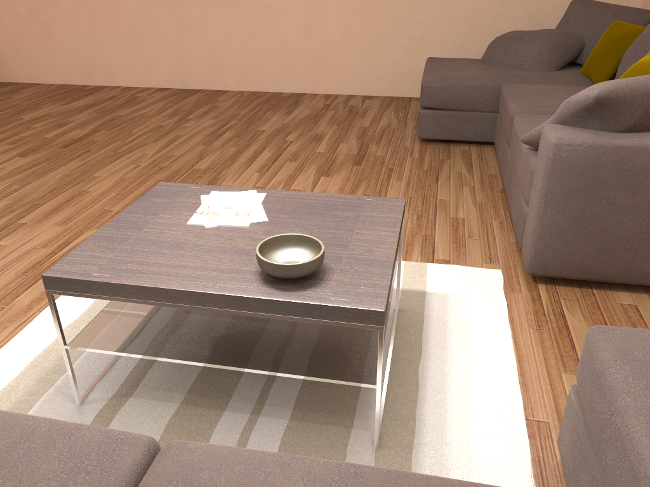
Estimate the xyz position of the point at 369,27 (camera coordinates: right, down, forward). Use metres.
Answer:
(0.49, -2.42, 6.30)

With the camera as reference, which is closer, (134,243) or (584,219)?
(134,243)

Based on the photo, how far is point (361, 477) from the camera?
3.62 feet

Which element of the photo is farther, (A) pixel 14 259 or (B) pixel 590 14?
(B) pixel 590 14

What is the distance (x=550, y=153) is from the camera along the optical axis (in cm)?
249

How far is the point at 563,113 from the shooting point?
2.59m

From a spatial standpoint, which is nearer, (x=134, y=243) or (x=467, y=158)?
(x=134, y=243)

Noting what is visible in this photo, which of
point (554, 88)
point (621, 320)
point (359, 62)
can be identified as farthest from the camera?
point (359, 62)

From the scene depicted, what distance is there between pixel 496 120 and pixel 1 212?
3.77 metres

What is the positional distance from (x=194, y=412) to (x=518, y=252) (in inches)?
77.5

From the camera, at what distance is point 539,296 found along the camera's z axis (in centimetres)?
272

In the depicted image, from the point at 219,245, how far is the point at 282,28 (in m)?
5.14

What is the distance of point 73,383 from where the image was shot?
2016mm

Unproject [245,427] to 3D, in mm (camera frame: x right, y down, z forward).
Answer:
(-278, 640, 1962)

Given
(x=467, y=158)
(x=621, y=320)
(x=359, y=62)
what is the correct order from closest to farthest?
(x=621, y=320), (x=467, y=158), (x=359, y=62)

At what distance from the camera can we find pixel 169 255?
1.93 m

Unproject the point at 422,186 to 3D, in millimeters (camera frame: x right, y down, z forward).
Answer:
(695, -405, 4014)

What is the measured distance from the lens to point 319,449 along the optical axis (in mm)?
1877

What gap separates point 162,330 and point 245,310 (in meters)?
0.48

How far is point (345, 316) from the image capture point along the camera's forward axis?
65.1 inches

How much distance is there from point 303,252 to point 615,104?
154 centimetres

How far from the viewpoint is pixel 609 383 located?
4.58ft

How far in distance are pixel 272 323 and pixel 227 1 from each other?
5.46 metres
